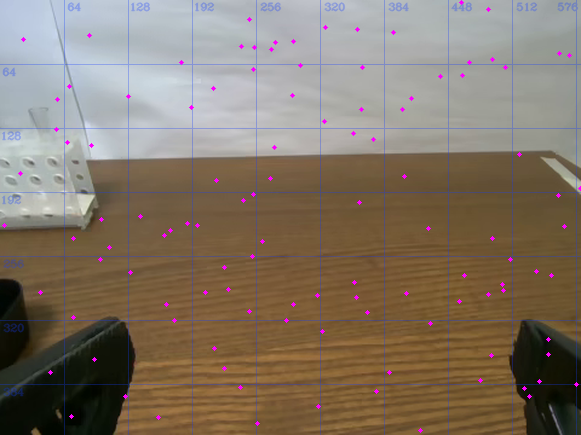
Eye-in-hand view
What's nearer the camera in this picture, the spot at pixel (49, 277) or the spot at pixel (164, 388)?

Pretty sure it's the spot at pixel (164, 388).

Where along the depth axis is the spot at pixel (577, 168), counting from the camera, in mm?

Estimated at 636 mm.

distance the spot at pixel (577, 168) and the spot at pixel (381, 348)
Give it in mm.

That's roughly 559 mm.

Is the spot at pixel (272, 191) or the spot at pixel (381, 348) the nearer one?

The spot at pixel (381, 348).

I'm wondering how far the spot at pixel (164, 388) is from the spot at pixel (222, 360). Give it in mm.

The distance is about 44 mm.

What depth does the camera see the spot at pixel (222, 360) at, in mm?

Looks like 304 mm.

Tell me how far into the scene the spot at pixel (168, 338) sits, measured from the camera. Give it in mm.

Its depth is about 323 mm.

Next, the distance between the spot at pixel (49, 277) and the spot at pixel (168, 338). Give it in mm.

148 mm

